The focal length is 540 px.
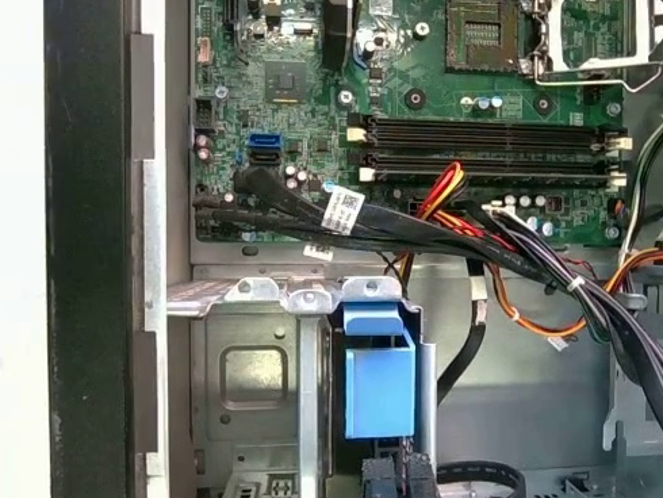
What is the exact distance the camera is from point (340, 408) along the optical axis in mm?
159

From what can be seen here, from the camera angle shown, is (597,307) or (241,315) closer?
(597,307)

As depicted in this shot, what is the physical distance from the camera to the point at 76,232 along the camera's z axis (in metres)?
0.13

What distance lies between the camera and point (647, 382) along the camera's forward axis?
8.32 inches

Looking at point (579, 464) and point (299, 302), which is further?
point (579, 464)

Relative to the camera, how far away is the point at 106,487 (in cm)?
13.5

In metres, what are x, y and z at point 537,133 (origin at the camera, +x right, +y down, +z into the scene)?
(0.116, -0.065, 0.295)

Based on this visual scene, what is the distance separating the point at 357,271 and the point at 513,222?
3.53 inches

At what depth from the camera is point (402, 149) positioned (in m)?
0.29

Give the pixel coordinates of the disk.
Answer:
[378,386]

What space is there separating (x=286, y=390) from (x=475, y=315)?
119mm

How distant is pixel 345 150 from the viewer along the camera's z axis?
0.29 m

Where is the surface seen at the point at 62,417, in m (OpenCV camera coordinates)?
(-0.066, 0.041, 0.134)

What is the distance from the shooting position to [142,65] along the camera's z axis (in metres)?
0.14

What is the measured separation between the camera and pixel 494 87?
0.30m

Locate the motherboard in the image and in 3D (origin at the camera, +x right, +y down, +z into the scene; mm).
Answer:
(406, 54), at (42, -107, 297)

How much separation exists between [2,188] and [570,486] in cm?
36.6

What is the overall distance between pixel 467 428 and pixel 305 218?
17.5cm

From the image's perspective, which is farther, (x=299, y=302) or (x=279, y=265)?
(x=279, y=265)
